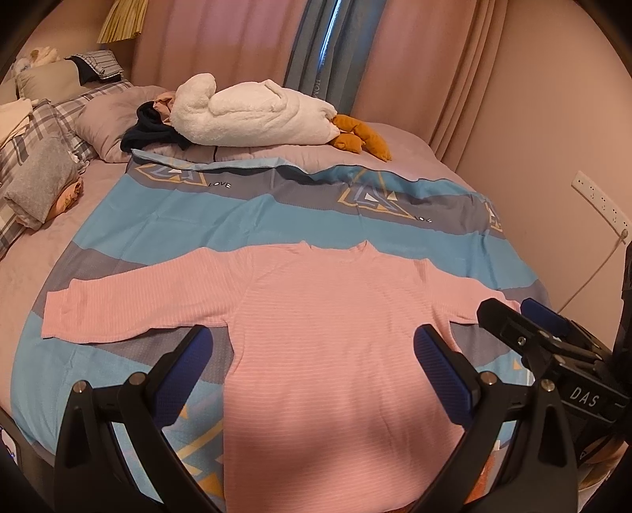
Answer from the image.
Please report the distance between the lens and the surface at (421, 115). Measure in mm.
1254
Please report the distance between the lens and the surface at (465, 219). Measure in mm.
705
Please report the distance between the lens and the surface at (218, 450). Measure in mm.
184
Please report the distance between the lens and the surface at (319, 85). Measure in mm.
1103
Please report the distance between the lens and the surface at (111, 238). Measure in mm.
347
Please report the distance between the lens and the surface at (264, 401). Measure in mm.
240
